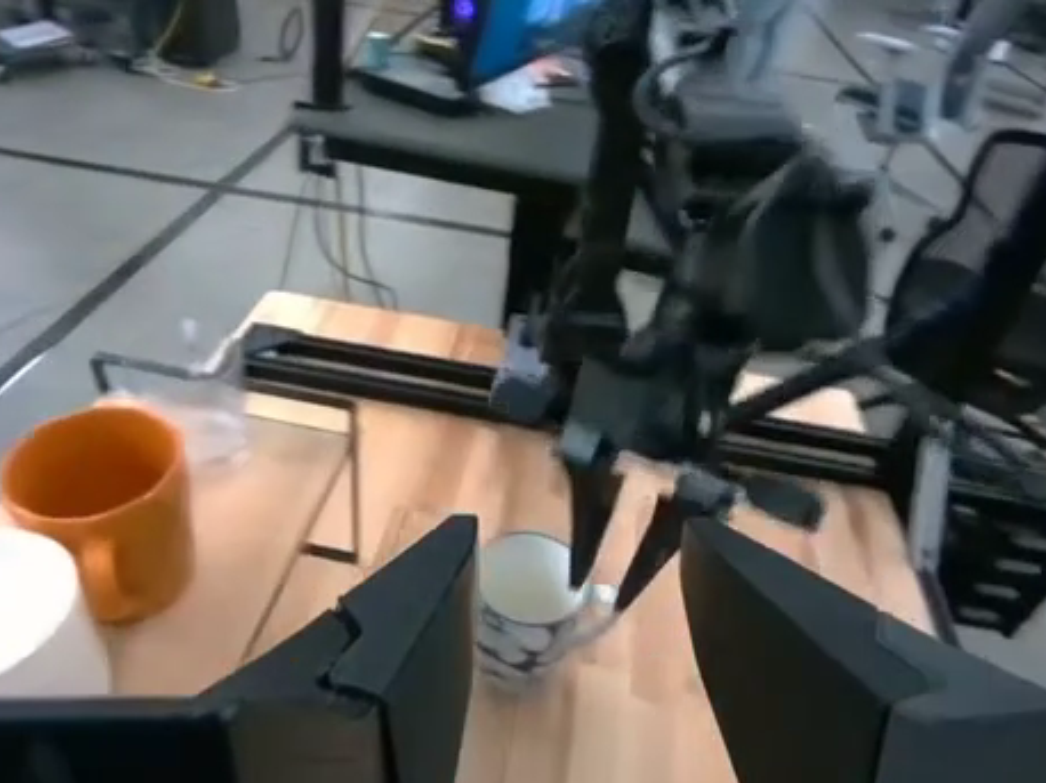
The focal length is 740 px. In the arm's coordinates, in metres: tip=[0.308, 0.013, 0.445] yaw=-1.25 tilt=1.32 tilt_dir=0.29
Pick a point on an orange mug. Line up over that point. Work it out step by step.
Orange mug: pixel (94, 478)
Going straight down, the gripper lands: below the picture
Offset right in the picture: about -0.227 m
Offset up in the picture: about 0.248 m
Picture right, in the arm's axes = (cos(yaw), sin(yaw)) = (cos(-1.25), sin(-1.25)) = (0.315, -0.949)
Picture up, in the arm's axes = (-sin(yaw), cos(yaw)) = (0.949, 0.315)
Move = offset right * picture right + offset up * picture up = -0.227 * (0.315, -0.949) + 0.248 * (0.949, 0.315) = (0.164, 0.294) m
New position = tip + move = (0.308, 0.013) + (0.164, 0.294) = (0.472, 0.307) m
Length of the move = sqrt(0.164^2 + 0.294^2) = 0.337 m
Lined up before moving (within 0.02 m)? 0.337 >= 0.02, so no
